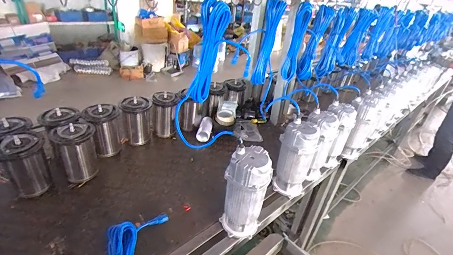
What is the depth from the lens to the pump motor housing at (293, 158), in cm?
102.3
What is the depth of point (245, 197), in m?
0.780
